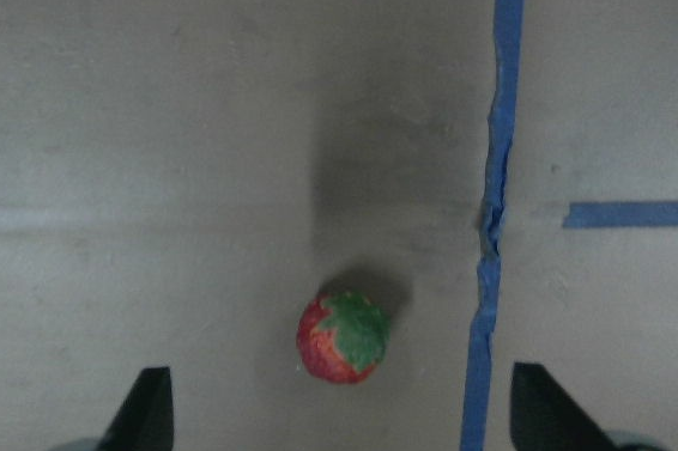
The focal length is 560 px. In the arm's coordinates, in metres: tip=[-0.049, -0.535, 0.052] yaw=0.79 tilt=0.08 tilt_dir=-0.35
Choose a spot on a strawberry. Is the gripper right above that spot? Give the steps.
Strawberry: at (344, 331)
Spot straight below the gripper: (330, 337)
Offset right in the picture: about 0.004 m
Offset up in the picture: about 0.001 m
Picture right, in the arm's axes = (cos(yaw), sin(yaw)) = (cos(0.79), sin(0.79)) = (0.704, 0.710)
Picture up, in the arm's axes = (-sin(yaw), cos(yaw)) = (-0.710, 0.704)
Move = offset right * picture right + offset up * picture up = 0.004 * (0.704, 0.710) + 0.001 * (-0.710, 0.704) = (0.002, 0.004) m
Target = tip + move = (-0.049, -0.535) + (0.002, 0.004) = (-0.047, -0.531) m
Length of the move = sqrt(0.002^2 + 0.004^2) = 0.004 m
Lined up (within 0.02 m)? 0.004 < 0.02, so yes
